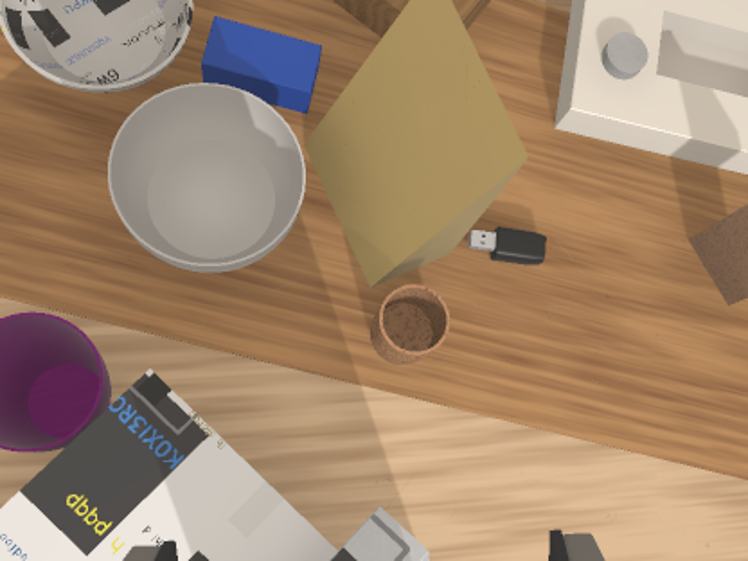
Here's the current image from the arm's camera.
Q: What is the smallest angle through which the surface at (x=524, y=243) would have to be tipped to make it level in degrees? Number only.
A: 0
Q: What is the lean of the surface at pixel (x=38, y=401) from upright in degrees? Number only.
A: 88
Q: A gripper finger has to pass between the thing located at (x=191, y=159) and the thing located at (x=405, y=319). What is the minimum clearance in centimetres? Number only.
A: 5
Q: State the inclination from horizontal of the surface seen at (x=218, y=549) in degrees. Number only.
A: 0
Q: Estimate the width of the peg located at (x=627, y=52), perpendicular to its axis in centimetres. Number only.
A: 2
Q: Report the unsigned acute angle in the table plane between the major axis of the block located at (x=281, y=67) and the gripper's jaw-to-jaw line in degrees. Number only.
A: 13
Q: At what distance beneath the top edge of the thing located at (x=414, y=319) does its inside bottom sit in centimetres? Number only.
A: 3
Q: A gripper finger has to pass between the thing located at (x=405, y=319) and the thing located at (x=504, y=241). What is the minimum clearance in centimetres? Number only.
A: 4
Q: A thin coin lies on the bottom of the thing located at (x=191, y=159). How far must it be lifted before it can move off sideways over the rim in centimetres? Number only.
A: 3
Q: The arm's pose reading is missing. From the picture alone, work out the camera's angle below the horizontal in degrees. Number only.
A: 75
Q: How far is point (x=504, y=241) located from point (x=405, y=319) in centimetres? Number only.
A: 6
